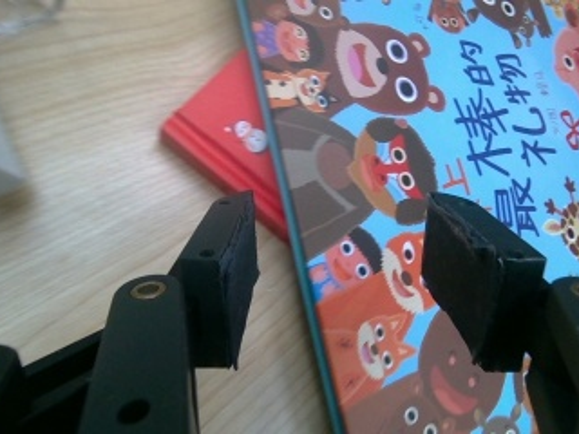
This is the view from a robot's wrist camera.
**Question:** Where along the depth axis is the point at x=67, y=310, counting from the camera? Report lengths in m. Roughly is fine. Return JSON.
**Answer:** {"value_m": 0.12}

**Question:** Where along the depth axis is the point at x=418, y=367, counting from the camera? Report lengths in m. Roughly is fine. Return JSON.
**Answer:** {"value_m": 0.14}

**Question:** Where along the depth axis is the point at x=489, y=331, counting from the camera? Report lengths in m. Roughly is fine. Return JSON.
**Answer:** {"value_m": 0.07}

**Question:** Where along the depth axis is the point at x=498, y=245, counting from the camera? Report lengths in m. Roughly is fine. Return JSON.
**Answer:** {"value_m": 0.07}

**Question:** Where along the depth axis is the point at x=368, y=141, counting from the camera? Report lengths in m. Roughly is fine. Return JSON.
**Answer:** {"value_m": 0.15}

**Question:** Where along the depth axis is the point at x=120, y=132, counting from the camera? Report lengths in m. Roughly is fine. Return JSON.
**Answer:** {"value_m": 0.14}

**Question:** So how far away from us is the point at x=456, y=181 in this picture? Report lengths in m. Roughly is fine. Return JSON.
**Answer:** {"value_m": 0.17}

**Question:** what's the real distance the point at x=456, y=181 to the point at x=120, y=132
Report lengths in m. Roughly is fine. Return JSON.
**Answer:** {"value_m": 0.13}

